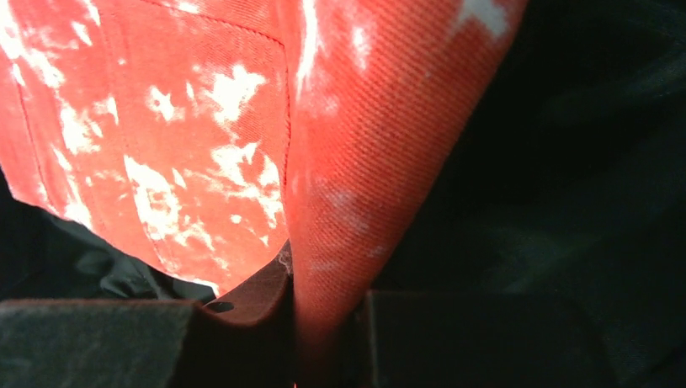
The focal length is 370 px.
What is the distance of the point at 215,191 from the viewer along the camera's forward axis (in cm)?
16.4

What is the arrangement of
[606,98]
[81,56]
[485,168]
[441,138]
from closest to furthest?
[441,138] → [606,98] → [485,168] → [81,56]

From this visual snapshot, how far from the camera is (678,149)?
0.10 meters

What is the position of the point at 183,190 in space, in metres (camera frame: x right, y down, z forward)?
(-0.075, -0.002, 0.173)

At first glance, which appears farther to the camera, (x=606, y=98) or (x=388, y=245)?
(x=606, y=98)

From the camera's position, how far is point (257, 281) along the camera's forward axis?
0.09 meters

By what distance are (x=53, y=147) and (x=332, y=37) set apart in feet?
0.67

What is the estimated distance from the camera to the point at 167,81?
0.496 feet

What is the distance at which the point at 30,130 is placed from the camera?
0.654 ft

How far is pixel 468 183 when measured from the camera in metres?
0.13

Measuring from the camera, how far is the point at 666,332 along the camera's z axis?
0.12 meters

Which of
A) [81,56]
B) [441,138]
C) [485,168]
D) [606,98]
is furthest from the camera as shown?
[81,56]

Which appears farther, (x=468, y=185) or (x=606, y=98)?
(x=468, y=185)

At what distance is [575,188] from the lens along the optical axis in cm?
11.5

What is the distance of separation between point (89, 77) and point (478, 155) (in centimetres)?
17.3

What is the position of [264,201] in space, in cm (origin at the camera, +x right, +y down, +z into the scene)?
(-3.3, 0.3, 15.5)

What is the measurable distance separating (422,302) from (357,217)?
39mm

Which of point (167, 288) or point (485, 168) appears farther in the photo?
point (167, 288)

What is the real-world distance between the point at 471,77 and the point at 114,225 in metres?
0.21

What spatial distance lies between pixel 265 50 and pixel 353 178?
0.268ft

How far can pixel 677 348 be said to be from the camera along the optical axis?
4.56 inches

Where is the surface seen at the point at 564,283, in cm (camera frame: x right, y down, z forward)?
(7.6, 3.1, 12.4)

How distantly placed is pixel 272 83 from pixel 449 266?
96 mm
